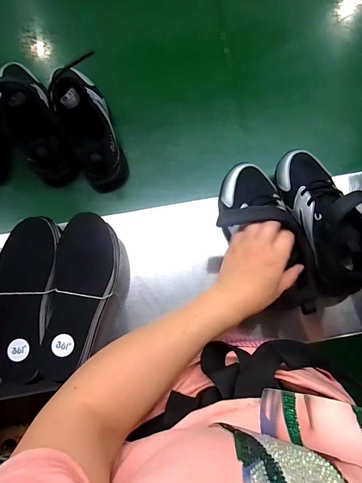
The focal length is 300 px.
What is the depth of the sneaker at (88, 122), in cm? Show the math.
Opposite edges: (69, 63), (109, 192)
Actual span across the line of sight: about 20.8 cm
Span in the image = sqrt((109 - 69)^2 + (192 - 63)^2) = 135 px
Depth = focal length * actual span / span in the image = 300 * 20.8 / 135 = 46.2 cm
